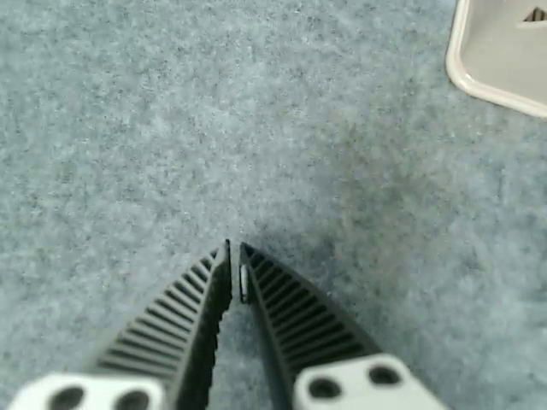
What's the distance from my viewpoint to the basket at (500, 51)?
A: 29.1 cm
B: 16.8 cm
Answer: B: 16.8 cm
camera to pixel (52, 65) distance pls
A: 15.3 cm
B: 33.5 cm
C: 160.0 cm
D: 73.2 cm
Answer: A: 15.3 cm
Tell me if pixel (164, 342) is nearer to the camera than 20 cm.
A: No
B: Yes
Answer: B: Yes
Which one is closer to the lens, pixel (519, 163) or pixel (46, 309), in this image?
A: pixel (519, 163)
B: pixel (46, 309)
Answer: B: pixel (46, 309)
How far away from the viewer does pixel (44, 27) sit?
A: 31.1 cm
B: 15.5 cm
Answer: B: 15.5 cm
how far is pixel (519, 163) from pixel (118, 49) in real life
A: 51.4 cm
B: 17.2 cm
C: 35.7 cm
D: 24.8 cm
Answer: B: 17.2 cm
